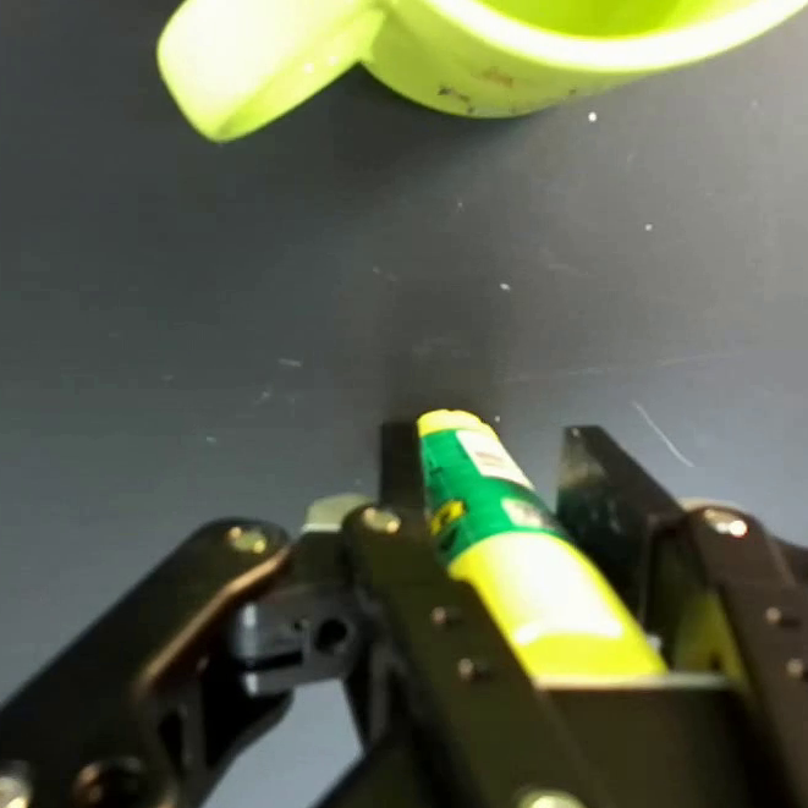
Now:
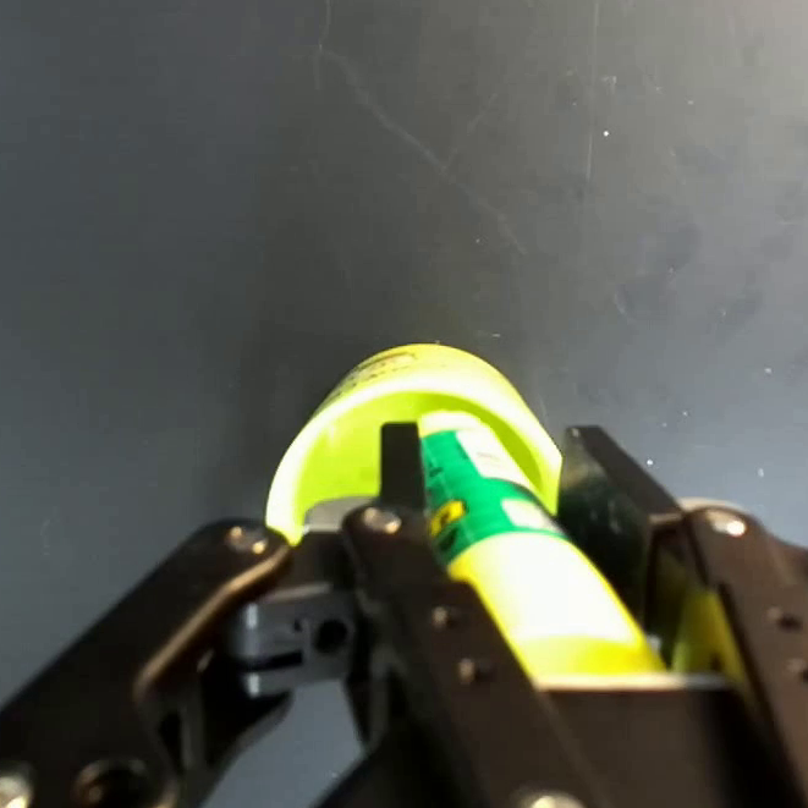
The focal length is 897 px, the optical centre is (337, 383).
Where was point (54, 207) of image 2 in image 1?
out of view
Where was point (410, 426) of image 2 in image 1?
moved
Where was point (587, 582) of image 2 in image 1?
moved
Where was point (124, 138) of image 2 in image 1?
out of view
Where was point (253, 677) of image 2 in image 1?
on the gripper
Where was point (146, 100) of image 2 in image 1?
out of view
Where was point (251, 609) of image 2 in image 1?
on the gripper
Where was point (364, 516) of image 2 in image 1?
on the gripper
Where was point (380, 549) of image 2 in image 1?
on the gripper
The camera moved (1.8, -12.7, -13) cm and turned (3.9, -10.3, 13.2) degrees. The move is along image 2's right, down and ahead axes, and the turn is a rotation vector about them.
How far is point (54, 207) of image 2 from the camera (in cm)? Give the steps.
Same point in image 1: out of view, so can't triangulate
Estimated depth ≈ 34.8 cm
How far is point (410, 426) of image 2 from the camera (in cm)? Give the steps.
Same point in image 1: it moved, so can't triangulate
Estimated depth ≈ 16.3 cm
